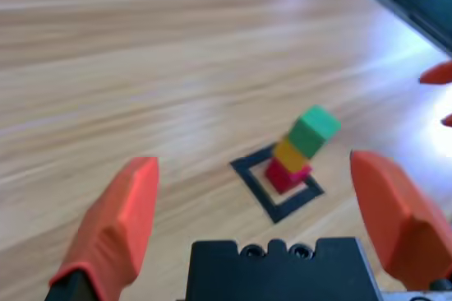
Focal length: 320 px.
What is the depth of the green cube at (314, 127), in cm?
37.4
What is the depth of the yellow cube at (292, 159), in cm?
39.8
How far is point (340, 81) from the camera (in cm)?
64.9
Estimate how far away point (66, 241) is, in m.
0.326
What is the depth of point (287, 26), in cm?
72.4
